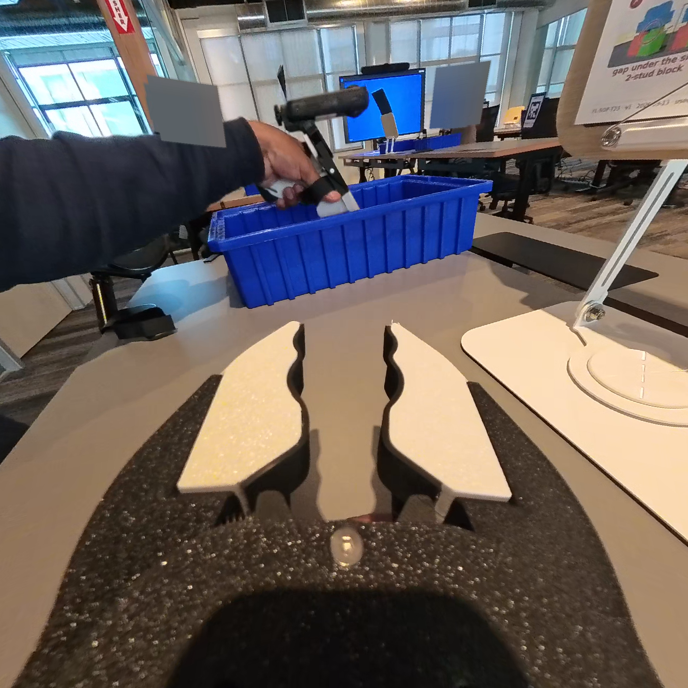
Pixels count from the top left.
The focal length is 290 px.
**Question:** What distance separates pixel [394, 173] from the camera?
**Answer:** 378.2 centimetres

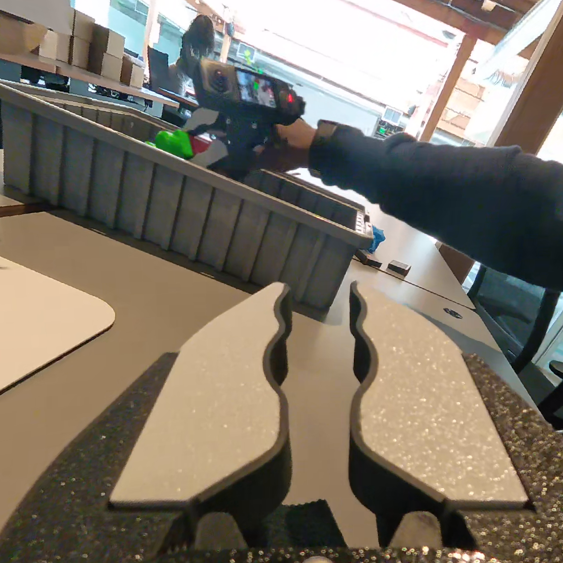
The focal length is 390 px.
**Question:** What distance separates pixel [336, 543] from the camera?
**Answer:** 17.9 centimetres

